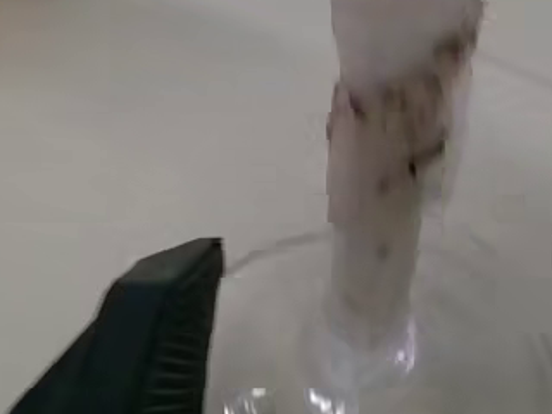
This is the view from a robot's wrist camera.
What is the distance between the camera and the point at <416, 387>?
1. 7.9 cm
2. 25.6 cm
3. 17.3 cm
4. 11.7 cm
4
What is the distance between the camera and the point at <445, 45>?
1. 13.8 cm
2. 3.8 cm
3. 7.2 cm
3
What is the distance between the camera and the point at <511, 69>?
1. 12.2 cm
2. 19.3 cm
2
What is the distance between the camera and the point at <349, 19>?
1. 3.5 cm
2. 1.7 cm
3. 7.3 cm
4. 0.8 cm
3
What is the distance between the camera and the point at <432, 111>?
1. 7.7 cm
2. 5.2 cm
1
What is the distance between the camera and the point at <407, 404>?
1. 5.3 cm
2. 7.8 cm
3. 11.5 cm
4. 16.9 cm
3
